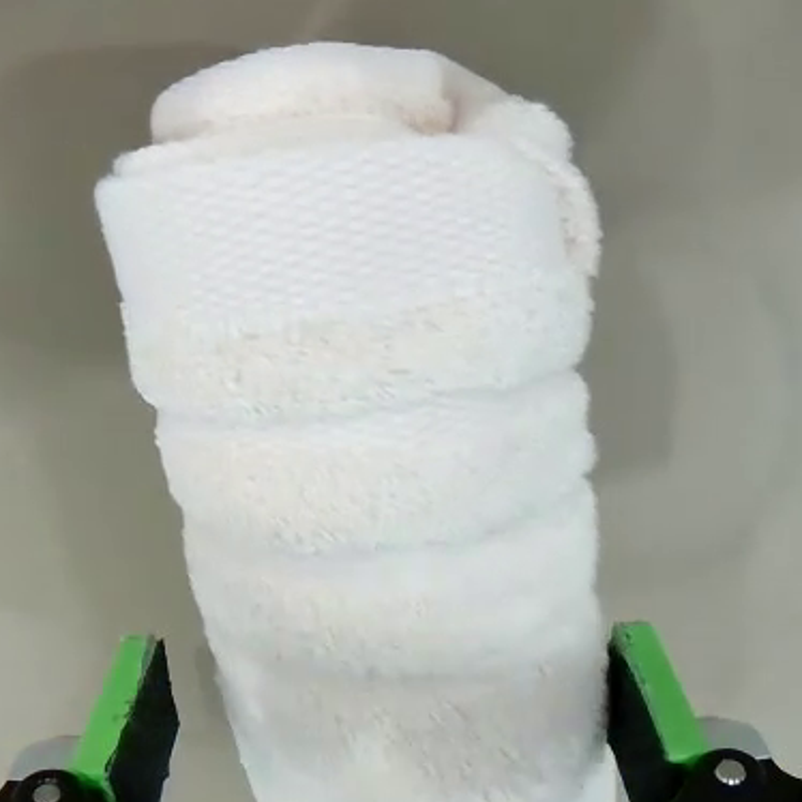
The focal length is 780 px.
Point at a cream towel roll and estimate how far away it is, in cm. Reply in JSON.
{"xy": [389, 528], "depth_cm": 10.3}
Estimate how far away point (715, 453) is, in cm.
17.3
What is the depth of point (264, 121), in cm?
9.5
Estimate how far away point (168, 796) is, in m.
0.187
